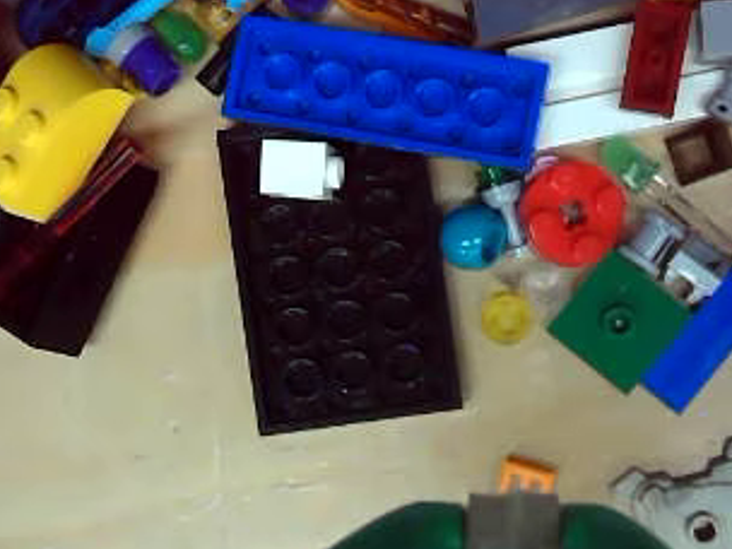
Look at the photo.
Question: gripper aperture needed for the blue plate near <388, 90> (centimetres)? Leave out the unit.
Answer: 2.5

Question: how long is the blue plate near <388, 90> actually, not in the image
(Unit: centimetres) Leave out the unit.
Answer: 7.0

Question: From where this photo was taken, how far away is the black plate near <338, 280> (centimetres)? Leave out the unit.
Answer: 19.9

